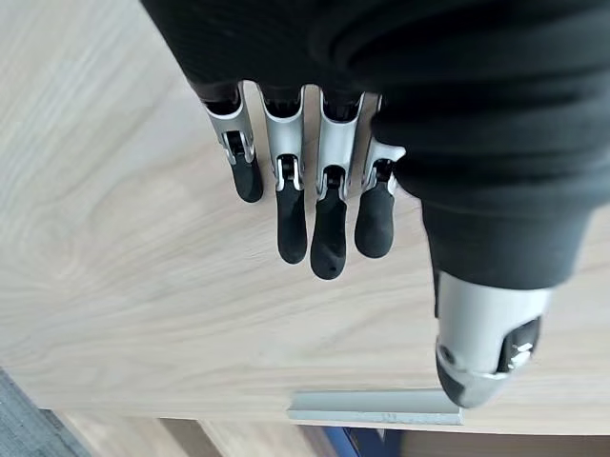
(1) Looking at this photo, what's the depth of the spot at (193,362), in millimetres?
Solution: about 286 mm
(2) how far away is the spot at (381,175) from the camera in this shot
Give it in millimetres.
Solution: about 128 mm
(3) Check if the spot at (376,106) is closer to camera than the spot at (168,304). Yes or no?
Solution: yes
(4) Estimate depth: the spot at (107,144). Give it in millimetres.
Solution: about 195 mm
(5) I'm trying to tell which is farther from the camera, the spot at (472,299) or the spot at (122,251).
Solution: the spot at (122,251)
